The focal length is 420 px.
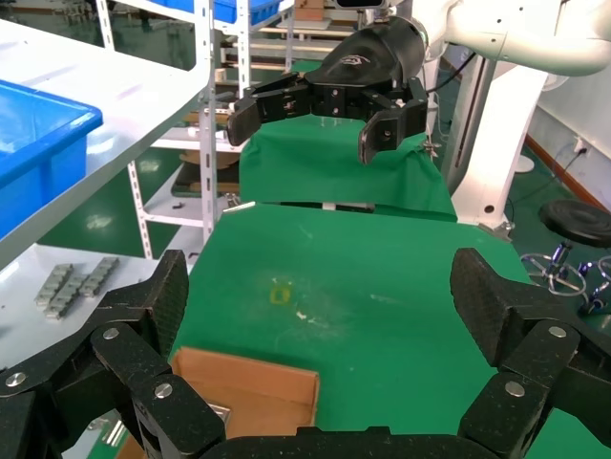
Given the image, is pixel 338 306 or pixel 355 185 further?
pixel 355 185

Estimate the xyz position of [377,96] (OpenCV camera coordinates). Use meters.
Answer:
(0.056, -0.104, 0.329)

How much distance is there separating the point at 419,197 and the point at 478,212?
74.3 centimetres

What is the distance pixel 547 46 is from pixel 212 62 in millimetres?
491

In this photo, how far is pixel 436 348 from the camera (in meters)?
0.608

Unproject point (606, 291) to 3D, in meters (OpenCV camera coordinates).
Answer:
(1.466, 0.302, 2.064)

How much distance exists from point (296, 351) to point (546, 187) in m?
3.024

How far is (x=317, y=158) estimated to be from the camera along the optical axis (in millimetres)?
1345

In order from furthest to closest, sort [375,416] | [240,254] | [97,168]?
1. [240,254]
2. [375,416]
3. [97,168]

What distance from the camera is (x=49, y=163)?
0.324m

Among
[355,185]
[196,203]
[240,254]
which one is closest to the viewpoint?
[240,254]

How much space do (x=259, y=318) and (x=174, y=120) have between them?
31.4cm

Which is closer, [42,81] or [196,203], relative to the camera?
[42,81]

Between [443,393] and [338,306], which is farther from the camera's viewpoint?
[338,306]

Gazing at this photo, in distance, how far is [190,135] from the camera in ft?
4.999

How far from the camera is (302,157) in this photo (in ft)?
4.422

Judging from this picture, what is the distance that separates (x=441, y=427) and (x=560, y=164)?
320.8 centimetres

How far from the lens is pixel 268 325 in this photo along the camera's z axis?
618mm

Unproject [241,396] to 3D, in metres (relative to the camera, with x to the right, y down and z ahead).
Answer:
(-0.081, 0.208, 0.510)

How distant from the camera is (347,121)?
4.782ft

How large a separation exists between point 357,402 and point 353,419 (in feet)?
0.079

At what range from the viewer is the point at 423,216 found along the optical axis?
1.353 metres

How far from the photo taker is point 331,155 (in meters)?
1.337
